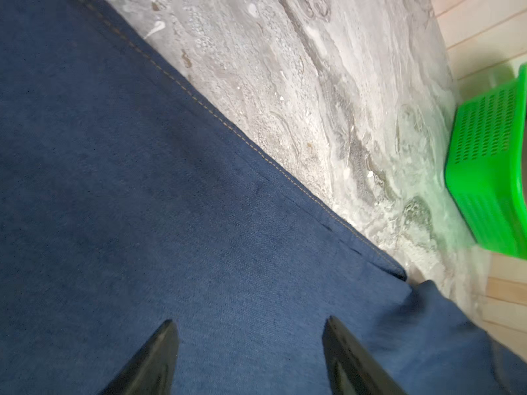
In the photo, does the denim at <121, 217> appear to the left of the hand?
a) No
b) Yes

b

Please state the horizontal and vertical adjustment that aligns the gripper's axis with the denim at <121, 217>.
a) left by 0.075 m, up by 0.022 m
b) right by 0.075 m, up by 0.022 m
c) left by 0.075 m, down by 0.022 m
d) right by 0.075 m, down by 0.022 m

a

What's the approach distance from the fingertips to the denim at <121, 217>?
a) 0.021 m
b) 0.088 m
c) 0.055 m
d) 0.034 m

c

